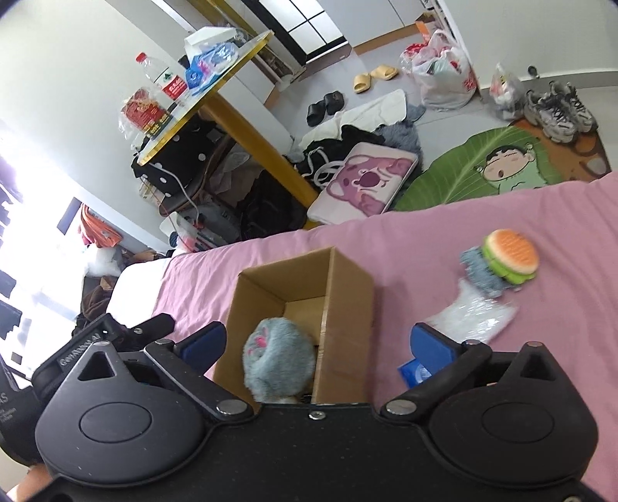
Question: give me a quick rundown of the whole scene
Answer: A bedroom seen from above a pink-covered bed, with a cardboard box holding a fuzzy grey item, a burger-shaped toy and some clear plastic on it. Behind the bed there's a green leaf-shaped rug, shoes, slippers and plastic bags on the floor. A wooden table with a bottle and packets stands on the left.

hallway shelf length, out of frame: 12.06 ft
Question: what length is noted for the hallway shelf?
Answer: The hallway shelf is noted as 12.06 ft long.

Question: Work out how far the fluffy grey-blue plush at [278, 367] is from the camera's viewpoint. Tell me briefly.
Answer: Maybe 288mm.

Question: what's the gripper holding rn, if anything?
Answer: nothing

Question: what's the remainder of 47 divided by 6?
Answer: 5

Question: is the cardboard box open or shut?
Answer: The cardboard box is open.

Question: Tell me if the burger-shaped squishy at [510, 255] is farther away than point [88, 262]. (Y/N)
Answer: N.

